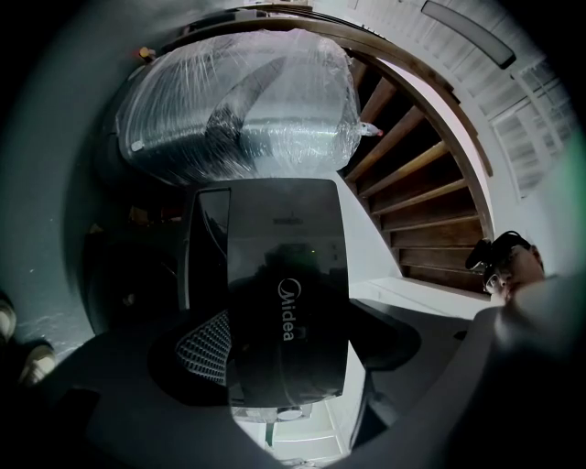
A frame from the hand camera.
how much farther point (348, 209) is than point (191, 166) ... 1.23 m
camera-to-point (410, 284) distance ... 1.33 m
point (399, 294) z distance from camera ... 1.50 m
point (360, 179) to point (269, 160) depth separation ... 1.03 m
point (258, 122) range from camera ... 0.33 m
